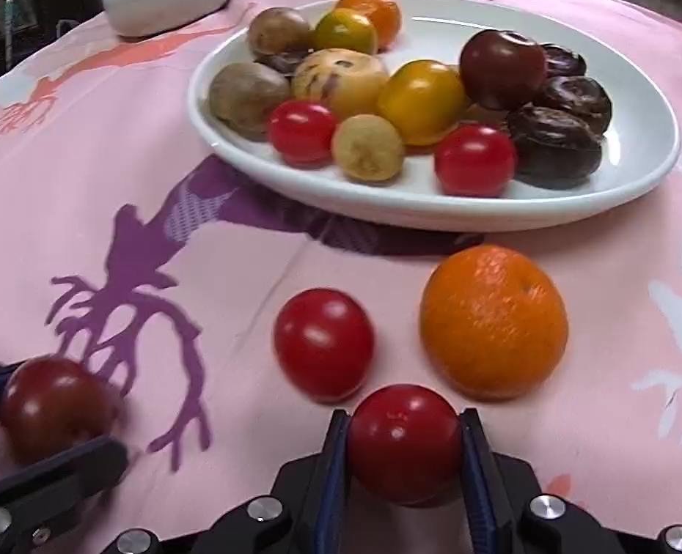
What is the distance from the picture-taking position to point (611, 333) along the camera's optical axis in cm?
13.5

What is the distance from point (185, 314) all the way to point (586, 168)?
16.6 cm

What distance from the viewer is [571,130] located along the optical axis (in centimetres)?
16.1

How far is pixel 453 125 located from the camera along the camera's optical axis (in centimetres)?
18.2

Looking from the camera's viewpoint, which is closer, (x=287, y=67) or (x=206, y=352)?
(x=206, y=352)

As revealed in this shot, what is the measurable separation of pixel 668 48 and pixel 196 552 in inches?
18.48

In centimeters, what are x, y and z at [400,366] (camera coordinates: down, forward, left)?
(2.8, 13.7, -1.8)

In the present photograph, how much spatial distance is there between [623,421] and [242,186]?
7.00 inches

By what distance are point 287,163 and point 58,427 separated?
0.438 ft

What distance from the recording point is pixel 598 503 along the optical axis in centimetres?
10.0

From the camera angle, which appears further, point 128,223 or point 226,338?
point 128,223

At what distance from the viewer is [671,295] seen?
0.14m

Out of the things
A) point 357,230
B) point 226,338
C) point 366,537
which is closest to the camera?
point 366,537

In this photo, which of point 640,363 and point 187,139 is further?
point 187,139

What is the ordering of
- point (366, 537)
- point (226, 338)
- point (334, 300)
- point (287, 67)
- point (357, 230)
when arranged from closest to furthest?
point (366, 537) < point (334, 300) < point (226, 338) < point (357, 230) < point (287, 67)

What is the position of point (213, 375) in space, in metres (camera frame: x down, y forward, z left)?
(0.031, 0.139, 0.041)

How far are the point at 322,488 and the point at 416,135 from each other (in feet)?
0.47

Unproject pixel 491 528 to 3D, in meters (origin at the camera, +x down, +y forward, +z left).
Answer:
(0.046, 0.069, -0.026)

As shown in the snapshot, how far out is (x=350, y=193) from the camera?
0.446ft

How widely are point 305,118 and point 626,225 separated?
145 millimetres

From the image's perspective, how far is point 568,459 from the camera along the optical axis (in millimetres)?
110

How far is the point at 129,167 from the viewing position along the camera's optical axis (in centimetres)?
21.9

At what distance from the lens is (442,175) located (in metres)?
0.16
